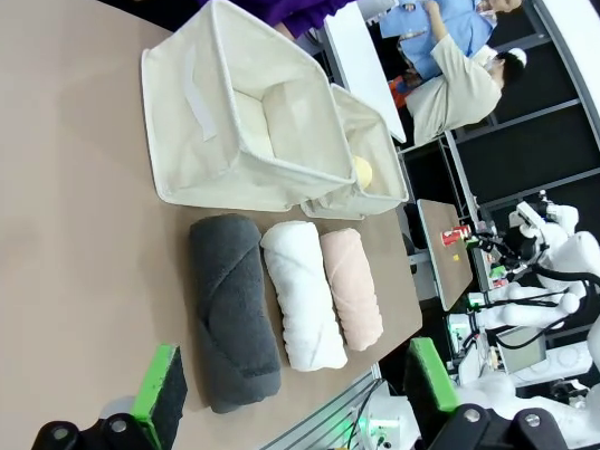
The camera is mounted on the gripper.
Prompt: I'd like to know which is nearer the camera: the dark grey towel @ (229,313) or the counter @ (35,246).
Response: The counter

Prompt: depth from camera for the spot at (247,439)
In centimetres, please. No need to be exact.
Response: 44 cm

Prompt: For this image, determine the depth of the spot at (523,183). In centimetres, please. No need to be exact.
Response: 350 cm

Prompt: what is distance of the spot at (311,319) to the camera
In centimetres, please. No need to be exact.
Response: 53 cm

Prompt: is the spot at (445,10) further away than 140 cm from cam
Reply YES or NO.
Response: YES

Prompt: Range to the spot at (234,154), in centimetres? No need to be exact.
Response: 40 cm

